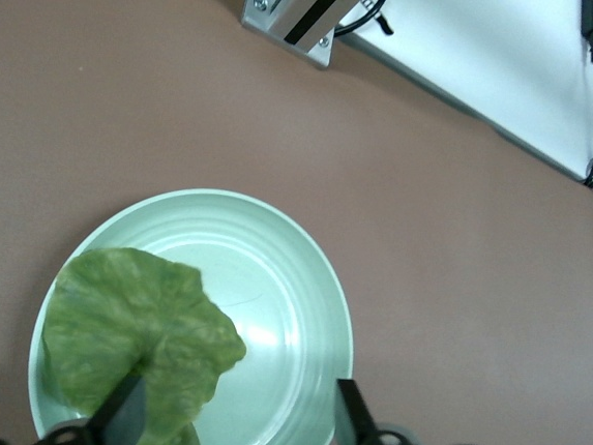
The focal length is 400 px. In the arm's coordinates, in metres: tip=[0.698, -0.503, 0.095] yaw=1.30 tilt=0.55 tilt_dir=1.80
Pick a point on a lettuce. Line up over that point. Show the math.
Lettuce: pixel (127, 310)
Going straight down, the gripper lands at: (189, 383)
Gap right in the image ≈ -0.035 m
Gap up in the image ≈ 0.040 m
Image right, in the arm's axes = (cos(yaw), sin(yaw)) = (cos(1.30), sin(1.30)) = (0.267, 0.964)
Image up, in the arm's axes = (-sin(yaw), cos(yaw)) = (-0.964, 0.267)
Move = gap right × image right + gap up × image up = -0.035 × (0.267, 0.964) + 0.040 × (-0.964, 0.267) = (-0.048, -0.023) m
Goal = tip + move = (0.698, -0.503) + (-0.048, -0.023) = (0.650, -0.526) m
Distance to move = √((-0.048)² + (-0.023)²) = 0.053 m
Already lined up (within 0.02 m)? 0.053 ≥ 0.02, so no
